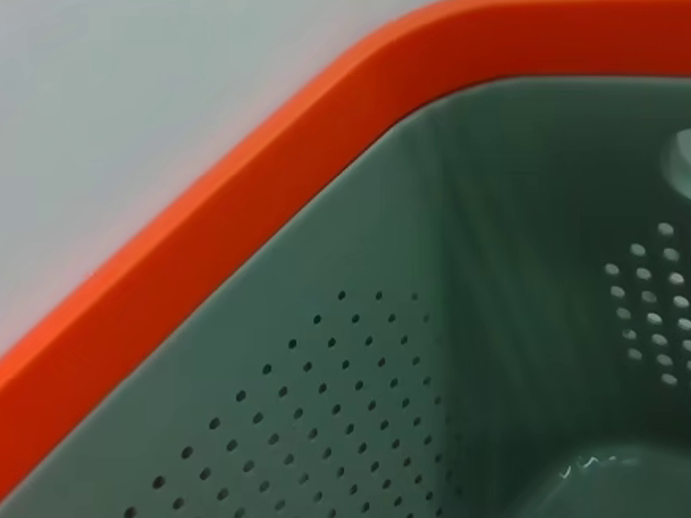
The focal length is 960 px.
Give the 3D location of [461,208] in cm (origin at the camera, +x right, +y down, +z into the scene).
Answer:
(3.5, -1.5, 28.8)

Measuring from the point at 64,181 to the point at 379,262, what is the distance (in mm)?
95

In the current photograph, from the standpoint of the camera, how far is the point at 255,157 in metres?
0.244

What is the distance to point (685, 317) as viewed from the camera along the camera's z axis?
291mm

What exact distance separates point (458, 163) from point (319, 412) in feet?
0.273

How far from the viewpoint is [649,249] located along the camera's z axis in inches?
11.03

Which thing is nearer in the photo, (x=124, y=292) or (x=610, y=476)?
(x=124, y=292)

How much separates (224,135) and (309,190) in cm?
2.7

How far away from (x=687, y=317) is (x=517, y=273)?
2.07 inches

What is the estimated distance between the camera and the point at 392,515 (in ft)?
1.037

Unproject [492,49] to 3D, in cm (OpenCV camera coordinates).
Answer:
(3.9, -5.6, 25.8)

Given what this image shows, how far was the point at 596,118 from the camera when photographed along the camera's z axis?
0.841 feet

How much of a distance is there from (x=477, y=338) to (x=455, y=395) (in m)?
0.021

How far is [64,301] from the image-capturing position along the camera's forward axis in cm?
22.9

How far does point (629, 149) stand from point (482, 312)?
78 mm

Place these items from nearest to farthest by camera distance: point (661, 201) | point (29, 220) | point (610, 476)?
point (29, 220), point (661, 201), point (610, 476)

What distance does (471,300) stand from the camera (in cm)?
30.8

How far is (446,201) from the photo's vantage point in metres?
0.285

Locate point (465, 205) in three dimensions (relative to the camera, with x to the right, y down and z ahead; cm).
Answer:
(3.6, -1.6, 28.8)

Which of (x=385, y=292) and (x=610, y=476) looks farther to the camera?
(x=610, y=476)

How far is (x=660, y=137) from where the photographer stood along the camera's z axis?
24.9 centimetres

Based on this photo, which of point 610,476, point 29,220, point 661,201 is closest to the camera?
point 29,220

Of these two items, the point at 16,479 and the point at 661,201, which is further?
the point at 661,201
